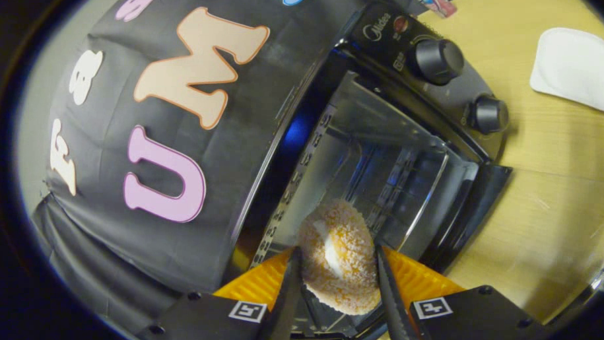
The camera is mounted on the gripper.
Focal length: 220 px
For this photo, is pixel (420, 280) or pixel (271, 100) closer to the camera?

Pixel (420, 280) is closer to the camera.

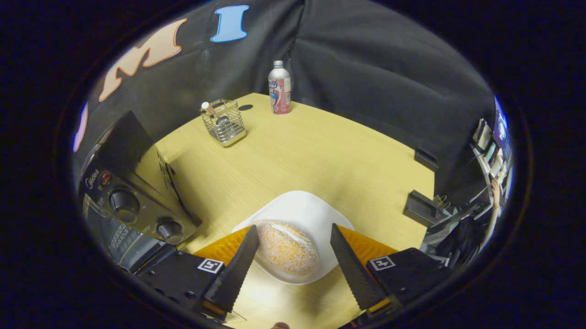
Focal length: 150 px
For this photo, is pixel (179, 103) or pixel (218, 112) closer to the camera?

Pixel (218, 112) is closer to the camera.

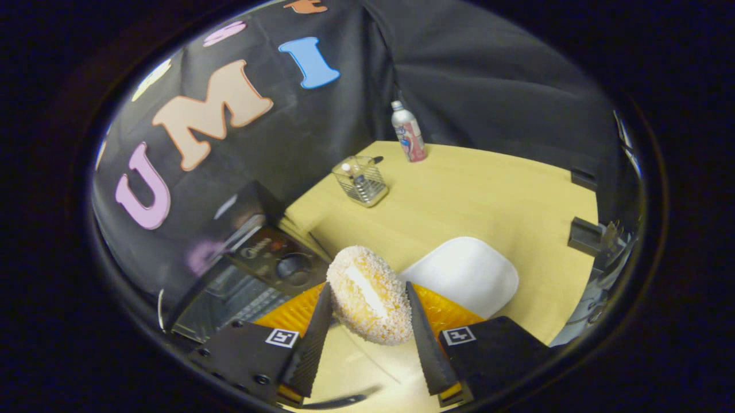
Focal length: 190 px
For this photo, is pixel (464, 253) or pixel (406, 127) closer to the camera?

Pixel (464, 253) is closer to the camera.

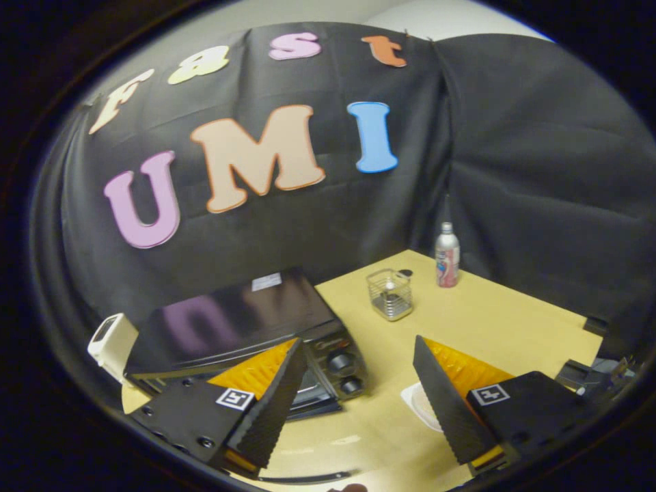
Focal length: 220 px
For this photo, is pixel (329, 260) or pixel (405, 347) closer to the camera?

Pixel (405, 347) is closer to the camera.

